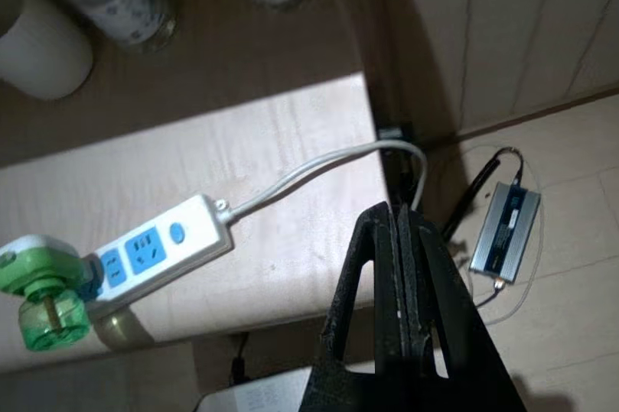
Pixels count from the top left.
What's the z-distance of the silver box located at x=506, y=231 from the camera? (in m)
1.095 m or so.

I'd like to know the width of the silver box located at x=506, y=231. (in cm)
Looks like 9.7 cm.

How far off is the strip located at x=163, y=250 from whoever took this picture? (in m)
The camera is 0.451 m from the strip located at x=163, y=250.

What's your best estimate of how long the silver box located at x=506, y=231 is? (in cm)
Estimated 21.8 cm.

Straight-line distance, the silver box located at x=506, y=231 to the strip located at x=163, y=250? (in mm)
Somewhere around 819 mm.

